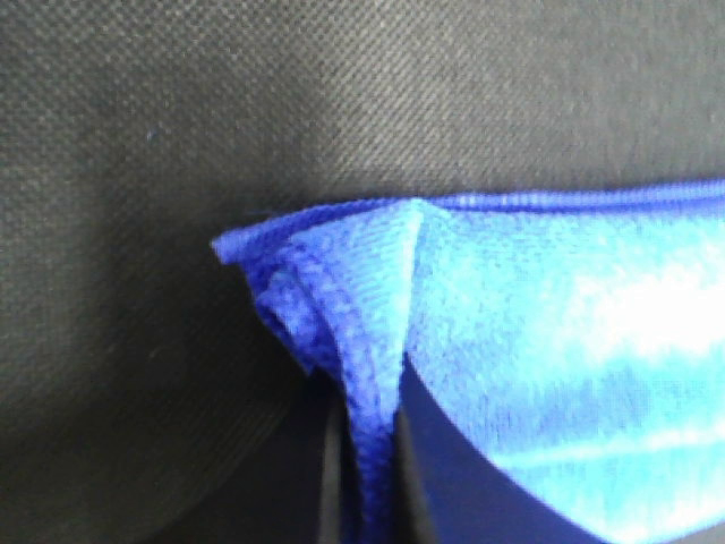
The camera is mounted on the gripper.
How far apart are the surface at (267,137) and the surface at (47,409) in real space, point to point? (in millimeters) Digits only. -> 66
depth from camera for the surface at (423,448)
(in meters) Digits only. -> 0.081
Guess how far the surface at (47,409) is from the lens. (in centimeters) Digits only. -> 10.4
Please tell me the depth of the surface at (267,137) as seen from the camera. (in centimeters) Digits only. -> 11.3
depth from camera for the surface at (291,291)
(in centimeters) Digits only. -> 10.3
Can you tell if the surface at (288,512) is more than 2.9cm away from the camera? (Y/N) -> Y
